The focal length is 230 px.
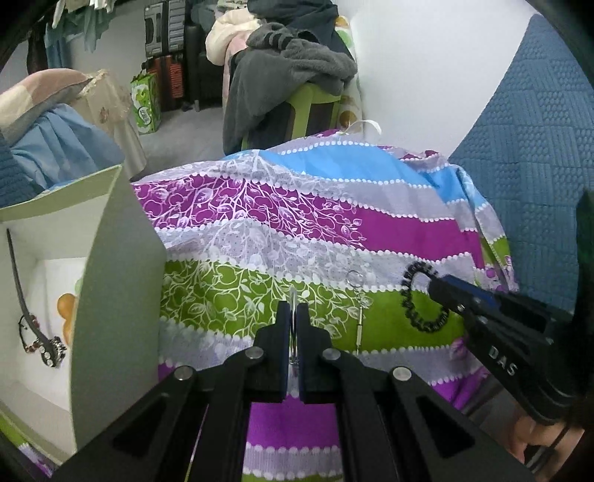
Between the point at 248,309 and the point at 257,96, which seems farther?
the point at 257,96

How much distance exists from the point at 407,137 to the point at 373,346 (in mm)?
588

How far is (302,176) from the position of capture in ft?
0.882

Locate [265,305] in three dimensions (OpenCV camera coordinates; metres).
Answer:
(-0.023, 0.047, 0.187)

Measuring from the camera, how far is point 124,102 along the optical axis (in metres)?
0.469

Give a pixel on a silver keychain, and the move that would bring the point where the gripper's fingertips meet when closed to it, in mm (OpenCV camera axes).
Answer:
(358, 300), offset (63, 15, 80)

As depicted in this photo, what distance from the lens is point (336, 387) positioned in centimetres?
6.6

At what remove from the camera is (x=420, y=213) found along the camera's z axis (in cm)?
29.0

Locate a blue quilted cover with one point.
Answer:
[537, 148]

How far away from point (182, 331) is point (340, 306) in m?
0.141

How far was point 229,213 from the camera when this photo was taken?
0.729 feet

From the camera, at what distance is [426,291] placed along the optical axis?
225mm

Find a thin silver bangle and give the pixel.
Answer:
(294, 296)

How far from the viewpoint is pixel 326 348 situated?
0.086m

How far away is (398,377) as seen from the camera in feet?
0.205

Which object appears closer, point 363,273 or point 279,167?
point 363,273

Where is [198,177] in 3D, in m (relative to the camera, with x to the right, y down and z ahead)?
(-0.104, -0.080, 0.230)

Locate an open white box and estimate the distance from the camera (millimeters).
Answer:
(111,259), 98 millimeters

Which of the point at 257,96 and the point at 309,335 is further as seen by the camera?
the point at 257,96

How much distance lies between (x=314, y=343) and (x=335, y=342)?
0.350 feet

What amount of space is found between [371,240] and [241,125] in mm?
636
